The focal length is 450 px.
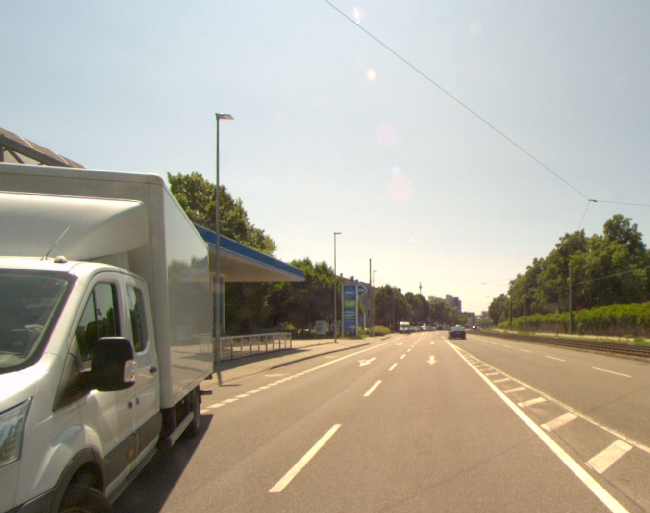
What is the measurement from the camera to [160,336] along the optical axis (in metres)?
5.37

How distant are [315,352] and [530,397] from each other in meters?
20.4

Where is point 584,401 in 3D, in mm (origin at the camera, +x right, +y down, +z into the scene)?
(5296, 2910, 7897)

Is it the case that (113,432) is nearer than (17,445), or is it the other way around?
(17,445)

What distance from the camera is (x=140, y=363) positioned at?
16.4 feet

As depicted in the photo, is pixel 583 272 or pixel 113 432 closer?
pixel 113 432

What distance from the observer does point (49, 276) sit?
4390mm

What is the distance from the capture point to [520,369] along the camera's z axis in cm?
1434

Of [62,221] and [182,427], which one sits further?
[182,427]

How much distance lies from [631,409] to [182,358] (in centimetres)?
752

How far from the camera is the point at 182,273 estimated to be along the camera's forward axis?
702 cm

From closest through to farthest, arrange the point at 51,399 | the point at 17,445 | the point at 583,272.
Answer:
1. the point at 17,445
2. the point at 51,399
3. the point at 583,272

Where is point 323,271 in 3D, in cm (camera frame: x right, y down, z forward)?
(49, 238, 6648)

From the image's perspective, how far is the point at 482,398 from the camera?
9.00 meters

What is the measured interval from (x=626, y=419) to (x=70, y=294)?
24.3ft

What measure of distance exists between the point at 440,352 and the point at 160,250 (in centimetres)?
2202

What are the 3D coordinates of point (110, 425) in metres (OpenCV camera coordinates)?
(-1.62, 1.36, 3.88)

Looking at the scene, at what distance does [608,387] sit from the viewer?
9.36m

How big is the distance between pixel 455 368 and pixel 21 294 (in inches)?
571

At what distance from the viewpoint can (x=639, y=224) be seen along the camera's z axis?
58.5m

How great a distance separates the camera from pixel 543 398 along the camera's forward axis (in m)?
8.52

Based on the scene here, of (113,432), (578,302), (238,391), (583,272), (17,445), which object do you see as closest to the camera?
(17,445)

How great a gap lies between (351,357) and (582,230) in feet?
194
